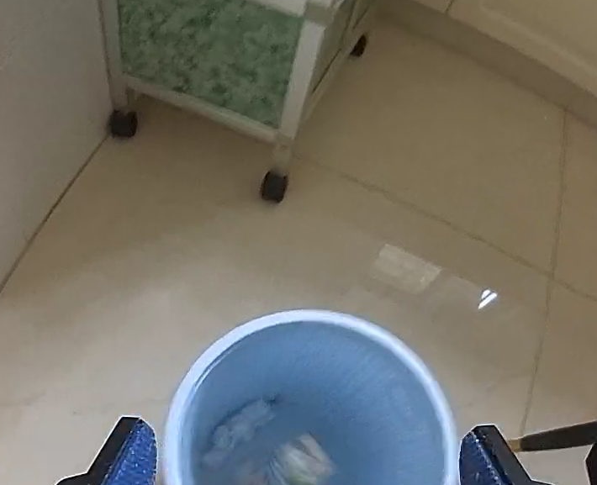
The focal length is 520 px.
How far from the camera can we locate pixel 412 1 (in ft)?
3.618

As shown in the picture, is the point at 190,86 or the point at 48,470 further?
the point at 190,86

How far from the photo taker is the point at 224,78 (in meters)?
0.797

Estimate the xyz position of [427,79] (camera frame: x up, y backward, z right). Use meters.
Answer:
(0.365, -1.126, 0.281)

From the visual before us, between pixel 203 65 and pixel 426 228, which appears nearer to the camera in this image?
pixel 203 65

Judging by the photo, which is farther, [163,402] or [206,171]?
[206,171]

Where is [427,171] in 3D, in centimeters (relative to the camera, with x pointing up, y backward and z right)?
(13.9, -100.2, 24.5)

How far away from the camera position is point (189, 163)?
0.942 meters

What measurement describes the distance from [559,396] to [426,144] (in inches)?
21.27

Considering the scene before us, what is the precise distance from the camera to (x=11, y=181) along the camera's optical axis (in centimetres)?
71.2

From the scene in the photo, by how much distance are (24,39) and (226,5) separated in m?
0.273

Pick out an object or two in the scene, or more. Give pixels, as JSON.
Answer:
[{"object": "small packet", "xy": [303, 461]}]

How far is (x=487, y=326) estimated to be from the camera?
0.859 meters

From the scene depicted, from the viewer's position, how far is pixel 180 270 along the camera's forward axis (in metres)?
0.841

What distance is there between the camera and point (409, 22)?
1.154 meters

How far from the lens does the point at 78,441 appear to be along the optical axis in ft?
2.257

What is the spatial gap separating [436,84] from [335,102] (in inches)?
9.79

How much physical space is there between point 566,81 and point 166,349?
3.366ft
